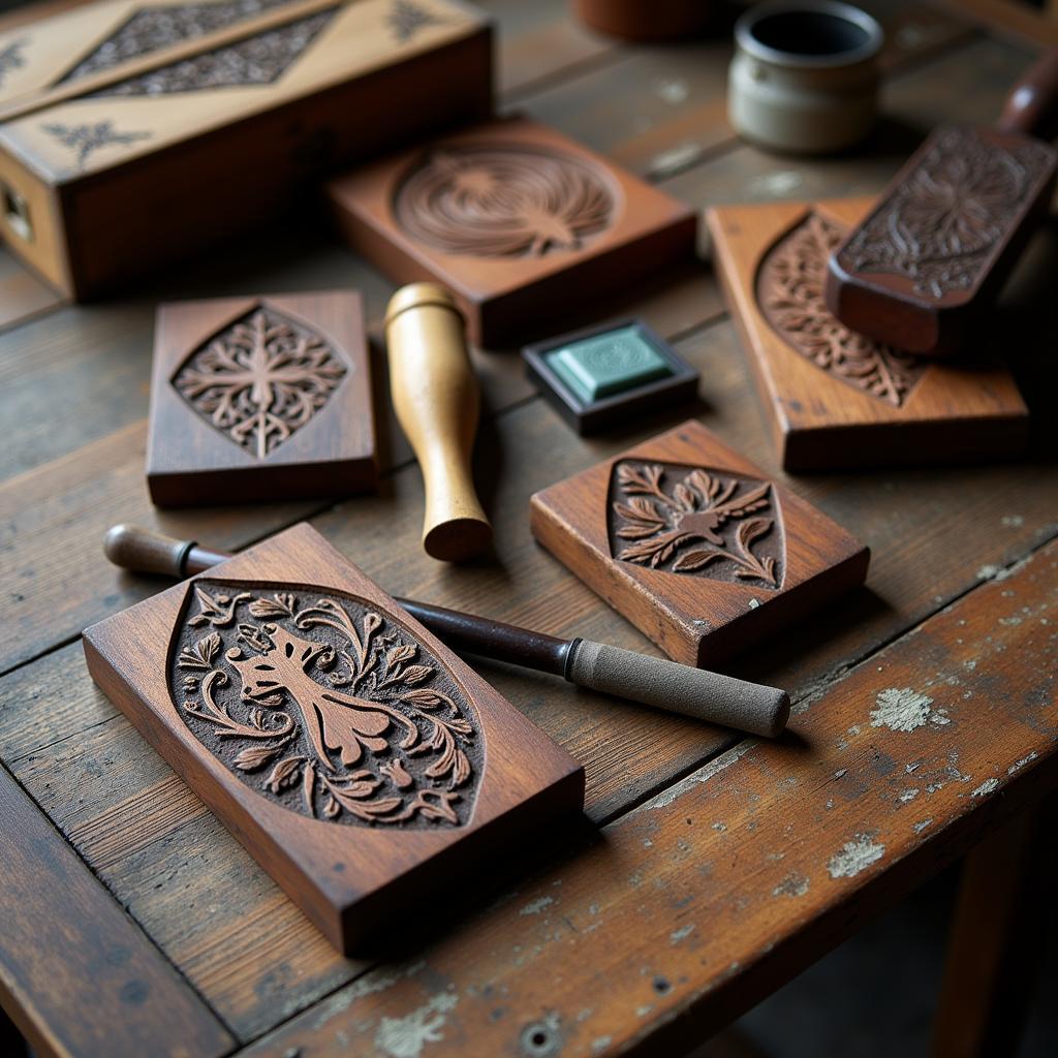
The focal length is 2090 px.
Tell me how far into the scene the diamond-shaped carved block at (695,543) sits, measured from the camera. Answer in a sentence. I'd estimate 75.2 cm.
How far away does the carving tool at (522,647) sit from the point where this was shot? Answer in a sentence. Its depth is about 72.6 cm.
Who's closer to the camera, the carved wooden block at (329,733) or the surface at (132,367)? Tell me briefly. Should be the carved wooden block at (329,733).
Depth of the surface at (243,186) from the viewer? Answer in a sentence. Its depth is about 93.5 cm.
